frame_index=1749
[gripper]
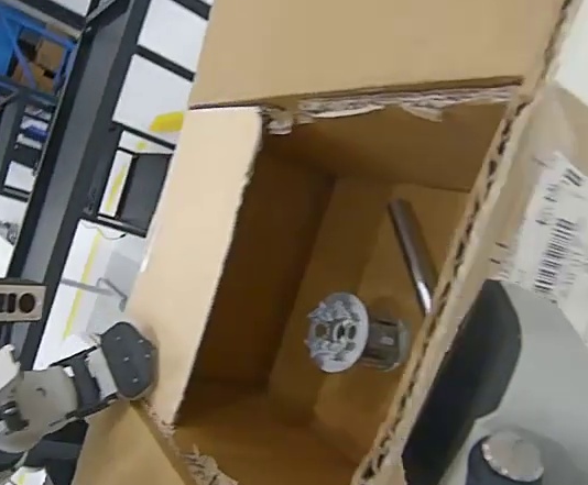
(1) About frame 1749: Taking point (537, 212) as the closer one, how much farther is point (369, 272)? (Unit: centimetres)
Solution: Depth difference is 21.8 cm.
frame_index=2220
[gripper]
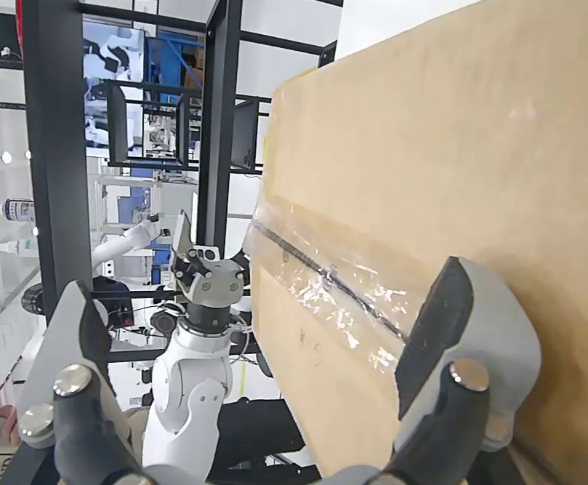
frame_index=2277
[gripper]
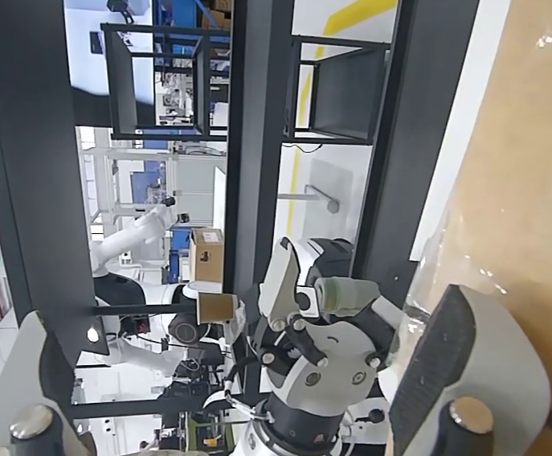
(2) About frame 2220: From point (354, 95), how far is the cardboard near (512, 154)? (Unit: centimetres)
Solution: About 10.3 cm apart.
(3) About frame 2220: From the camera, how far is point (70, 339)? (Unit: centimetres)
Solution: I'd say 8.8 cm.
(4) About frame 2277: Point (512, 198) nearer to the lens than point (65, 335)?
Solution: yes
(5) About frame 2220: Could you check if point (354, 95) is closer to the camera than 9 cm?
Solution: no
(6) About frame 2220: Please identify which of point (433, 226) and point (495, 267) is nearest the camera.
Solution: It's point (495, 267).
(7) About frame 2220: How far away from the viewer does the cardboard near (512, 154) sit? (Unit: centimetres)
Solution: It's 10.6 cm away.
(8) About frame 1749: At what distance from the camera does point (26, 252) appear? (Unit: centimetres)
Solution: Estimated at 92.2 cm.
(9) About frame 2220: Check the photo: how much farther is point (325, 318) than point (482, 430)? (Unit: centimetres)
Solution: Just about 14.2 cm.
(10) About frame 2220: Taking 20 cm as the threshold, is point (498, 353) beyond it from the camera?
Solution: no
